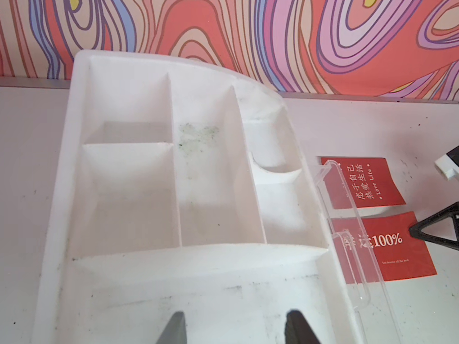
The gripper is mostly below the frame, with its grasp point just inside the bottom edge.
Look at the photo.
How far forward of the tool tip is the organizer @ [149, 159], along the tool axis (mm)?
110 millimeters
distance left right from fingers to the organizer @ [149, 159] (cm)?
5.6 centimeters left
